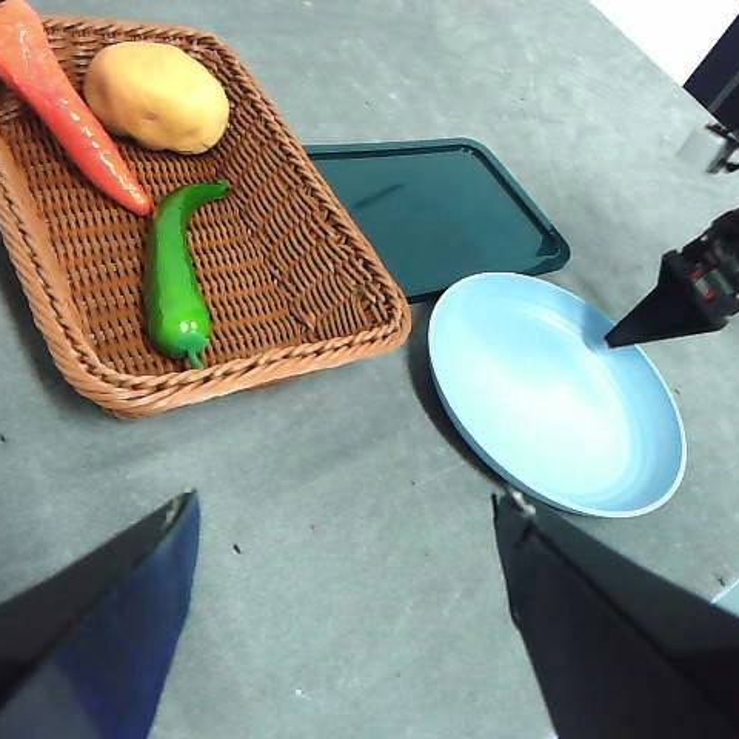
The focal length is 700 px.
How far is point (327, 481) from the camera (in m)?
0.387
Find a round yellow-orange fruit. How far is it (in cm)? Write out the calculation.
Position in the image: (159, 94)
Endpoints: (141, 146), (174, 46)
Span in pixels = sqrt((174 - 141)^2 + (146 - 46)^2) = 105 px
True span: about 6.5 cm
Distance from the camera = focal length * true span / span in pixels = 700 * 6.5 / 105 = 43.3 cm
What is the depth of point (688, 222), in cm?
75.2
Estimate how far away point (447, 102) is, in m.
0.706
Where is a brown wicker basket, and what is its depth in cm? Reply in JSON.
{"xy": [310, 348], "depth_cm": 35.1}
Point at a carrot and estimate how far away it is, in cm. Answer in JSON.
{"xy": [62, 103], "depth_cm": 40.3}
